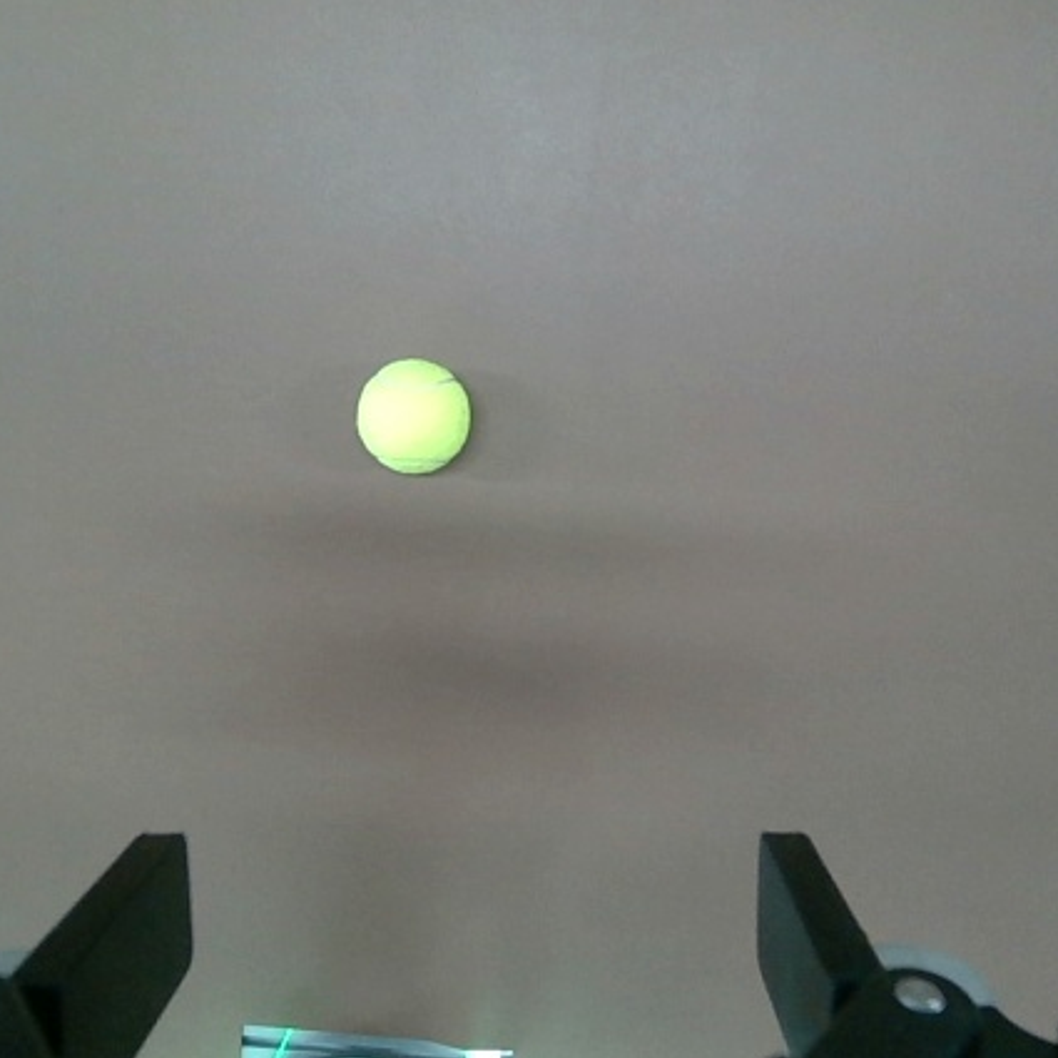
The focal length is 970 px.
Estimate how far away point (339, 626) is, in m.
0.625
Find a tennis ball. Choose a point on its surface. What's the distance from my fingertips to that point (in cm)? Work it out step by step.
Where the fingertips would meet: pixel (477, 848), depth ≈ 16.4 cm
Tennis ball: pixel (411, 404), depth ≈ 54.5 cm
Forward = object depth - fingertip depth = 54.5 - 16.4 = 38.1 cm
Right of the fingertips ≈ -6.1 cm
Down from the fingertips ≈ -10.7 cm
Total distance = sqrt(forward^2 + right^2 + down^2) = sqrt(38.1^2 + (-6.1)^2 + (-10.7)^2) = 40.0 cm
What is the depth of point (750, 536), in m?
0.610
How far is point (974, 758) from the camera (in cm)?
63.8
